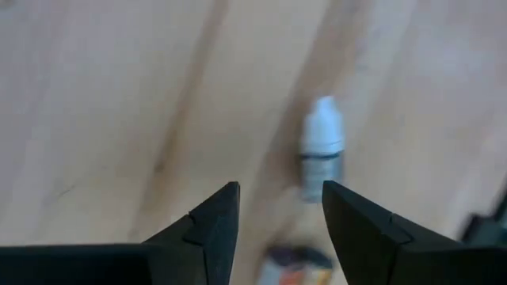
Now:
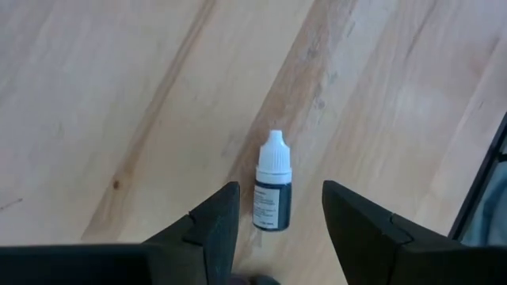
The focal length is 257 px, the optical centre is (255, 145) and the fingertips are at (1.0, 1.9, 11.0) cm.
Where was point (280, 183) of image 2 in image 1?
[328, 153]
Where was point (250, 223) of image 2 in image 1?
[297, 196]
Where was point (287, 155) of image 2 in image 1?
[331, 124]
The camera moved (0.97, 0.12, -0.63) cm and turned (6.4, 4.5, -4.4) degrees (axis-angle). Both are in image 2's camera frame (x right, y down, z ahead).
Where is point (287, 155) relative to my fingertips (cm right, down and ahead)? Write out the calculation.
Same point in image 1: (331, 124)
Lens distortion: small
Without the rotation = (331, 124) rotated by (-6.4, -4.5, 4.4) degrees = (310, 158)
Disparity in x = 310 - 287 = 23 px
Pixels from centre = 310 - 255 = 55 px
Depth = (focal length * move right - pixels from centre * move ahead) / disparity = (257 * 0.97 - 55 * (-0.63)) / 23 = (249.29 - (-34.65)) / 23 = 283.94 / 23 = 12.3 cm
Right of the camera = (x - centre x) * depth / focal length = (287 - 255) * 12.3 / 257 = 1.5 cm
Down from the camera = (y - centre y) * depth / focal length = (155 - 145) * 12.3 / 257 = 0.5 cm
From the fingertips = (right, down, depth) - fingertips = (1.5, 0.5, 12.3) - (1.0, 1.9, 11.0) = (0.5, -1.4, 1.3) cm
Is that point where the fingertips would close? no
